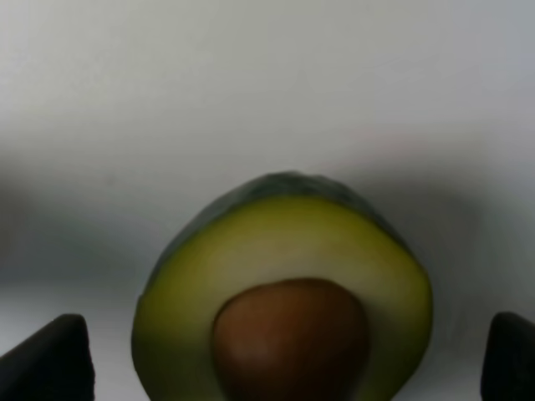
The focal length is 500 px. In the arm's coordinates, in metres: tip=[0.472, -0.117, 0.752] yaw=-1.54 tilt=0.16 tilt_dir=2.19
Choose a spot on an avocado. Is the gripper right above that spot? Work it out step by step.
Avocado: at (287, 225)
Where the gripper would land: (285, 333)
Gap right in the image ≈ 0.000 m
Gap up in the image ≈ 0.029 m
Image right, in the arm's axes = (cos(yaw), sin(yaw)) = (cos(-1.54), sin(-1.54)) = (0.031, -1.000)
Image up, in the arm's axes = (-sin(yaw), cos(yaw)) = (1.000, 0.031)
Move = gap right * image right + gap up * image up = 0.000 * (0.031, -1.000) + 0.029 * (1.000, 0.031) = (0.029, 0.001) m
New position = tip + move = (0.472, -0.117) + (0.029, 0.001) = (0.501, -0.116) m
Length of the move = sqrt(0.029^2 + 0.001^2) = 0.029 m
Lined up (within 0.02 m)? 0.029 >= 0.02, so no
